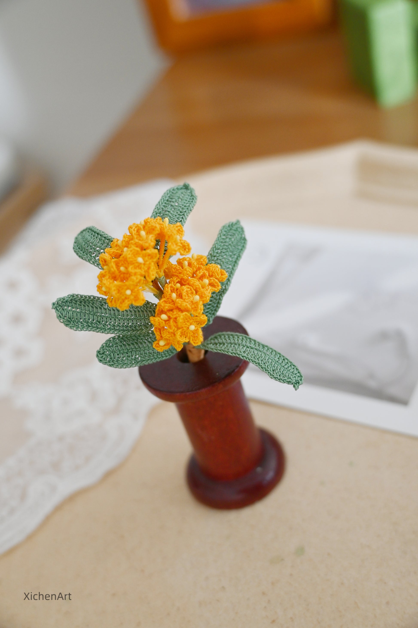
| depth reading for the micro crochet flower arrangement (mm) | 185 |
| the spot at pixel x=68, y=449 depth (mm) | 260 |
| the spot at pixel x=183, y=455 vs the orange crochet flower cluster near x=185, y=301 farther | spot at pixel x=183, y=455 |
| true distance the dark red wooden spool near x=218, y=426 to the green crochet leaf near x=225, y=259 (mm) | 42 |
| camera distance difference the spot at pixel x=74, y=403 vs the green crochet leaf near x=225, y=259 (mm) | 75 |
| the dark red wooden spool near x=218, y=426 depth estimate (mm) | 216 |
